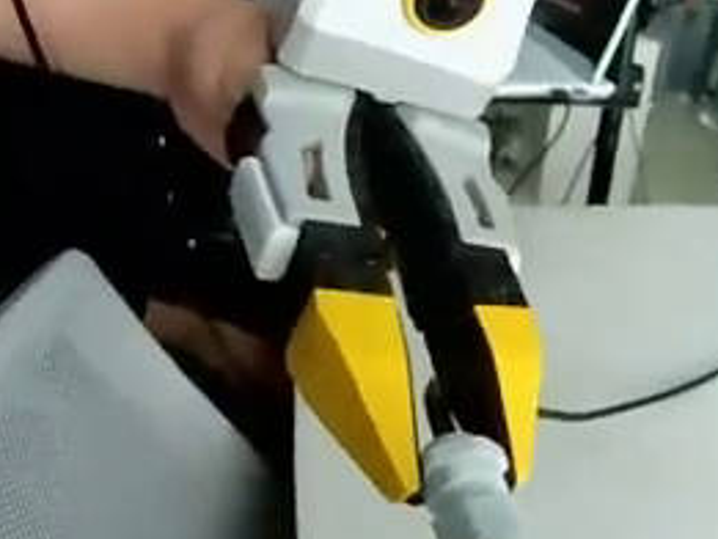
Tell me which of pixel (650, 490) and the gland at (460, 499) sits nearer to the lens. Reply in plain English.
When pixel (650, 490) and the gland at (460, 499) are compared by distance to the camera, the closer is the gland at (460, 499).
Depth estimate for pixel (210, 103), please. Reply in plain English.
Measured from the camera, pixel (210, 103) is 215 millimeters away.
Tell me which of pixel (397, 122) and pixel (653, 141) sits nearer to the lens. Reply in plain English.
Measured from the camera, the closer of pixel (397, 122) and pixel (653, 141) is pixel (397, 122).
